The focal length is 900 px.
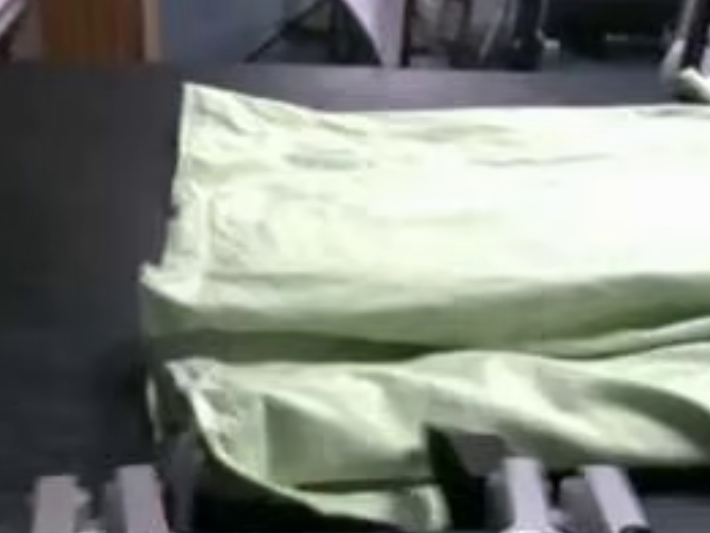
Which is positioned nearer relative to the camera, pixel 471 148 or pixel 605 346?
pixel 605 346

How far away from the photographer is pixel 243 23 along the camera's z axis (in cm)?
395.6

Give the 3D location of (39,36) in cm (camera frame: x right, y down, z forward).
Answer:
(-40.6, -29.5, 110.8)

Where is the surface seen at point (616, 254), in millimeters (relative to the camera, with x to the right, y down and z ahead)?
(94, -5, 333)

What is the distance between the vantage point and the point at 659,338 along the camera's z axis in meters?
0.295

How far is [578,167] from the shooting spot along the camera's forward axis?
1.423 ft

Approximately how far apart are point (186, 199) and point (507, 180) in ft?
0.481

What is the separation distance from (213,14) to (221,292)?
4.020m

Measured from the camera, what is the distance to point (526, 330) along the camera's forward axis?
0.963ft

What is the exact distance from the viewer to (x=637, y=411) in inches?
10.88

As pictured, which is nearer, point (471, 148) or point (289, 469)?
point (289, 469)

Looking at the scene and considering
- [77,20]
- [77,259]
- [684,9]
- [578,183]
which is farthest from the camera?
[684,9]

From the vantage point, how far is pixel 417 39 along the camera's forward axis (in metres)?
3.458

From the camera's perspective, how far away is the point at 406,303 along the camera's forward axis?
0.284 m

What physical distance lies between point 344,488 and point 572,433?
6.9cm

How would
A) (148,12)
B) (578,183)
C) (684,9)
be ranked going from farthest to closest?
(684,9) > (148,12) > (578,183)

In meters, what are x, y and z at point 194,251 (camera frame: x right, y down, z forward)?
(-0.059, -0.006, 0.325)

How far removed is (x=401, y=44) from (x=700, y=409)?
3.183 metres

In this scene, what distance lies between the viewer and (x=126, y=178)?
41.4 cm

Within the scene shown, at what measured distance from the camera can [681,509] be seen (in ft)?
0.803

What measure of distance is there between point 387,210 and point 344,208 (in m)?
0.018

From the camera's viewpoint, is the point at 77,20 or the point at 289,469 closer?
the point at 289,469

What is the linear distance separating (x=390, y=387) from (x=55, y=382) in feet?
0.339
